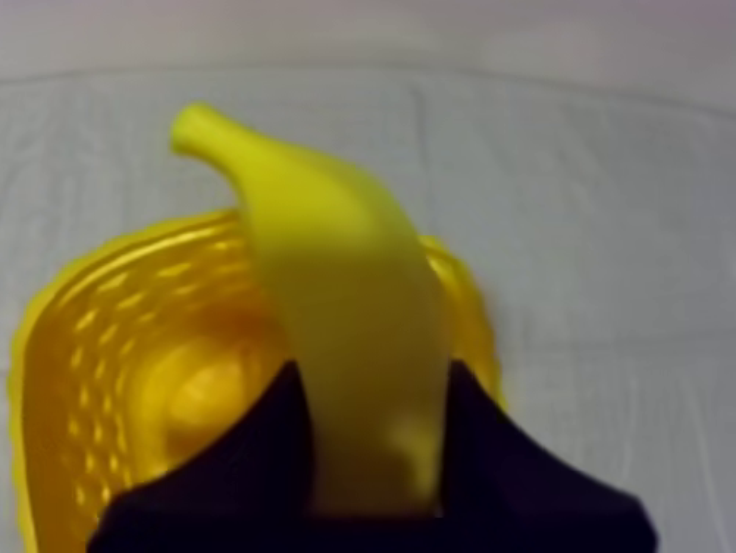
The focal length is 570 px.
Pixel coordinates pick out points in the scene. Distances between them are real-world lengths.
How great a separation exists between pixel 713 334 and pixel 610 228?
0.357 ft

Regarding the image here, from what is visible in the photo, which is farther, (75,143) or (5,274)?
(75,143)

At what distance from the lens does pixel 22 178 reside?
307 mm

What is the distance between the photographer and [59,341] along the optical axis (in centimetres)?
19.1

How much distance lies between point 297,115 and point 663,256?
0.265 metres

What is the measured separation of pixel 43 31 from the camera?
32.0cm

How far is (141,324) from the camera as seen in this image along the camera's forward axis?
0.776ft

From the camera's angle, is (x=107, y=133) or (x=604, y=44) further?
(x=604, y=44)

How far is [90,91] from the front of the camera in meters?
0.332

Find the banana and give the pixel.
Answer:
(343,265)

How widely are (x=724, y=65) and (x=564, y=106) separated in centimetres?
17.1

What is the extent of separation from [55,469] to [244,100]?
24.9cm

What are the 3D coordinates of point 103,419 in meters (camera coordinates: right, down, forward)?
(-0.117, 0.062, 0.226)

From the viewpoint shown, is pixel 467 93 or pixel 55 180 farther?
pixel 467 93

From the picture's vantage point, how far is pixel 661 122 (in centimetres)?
40.2

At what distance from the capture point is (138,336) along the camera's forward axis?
0.792ft

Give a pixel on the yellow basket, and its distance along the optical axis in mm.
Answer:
(77, 368), 206 mm

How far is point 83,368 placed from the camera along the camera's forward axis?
8.23 inches

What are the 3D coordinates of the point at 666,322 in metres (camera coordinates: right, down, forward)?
(0.199, 0.031, 0.344)
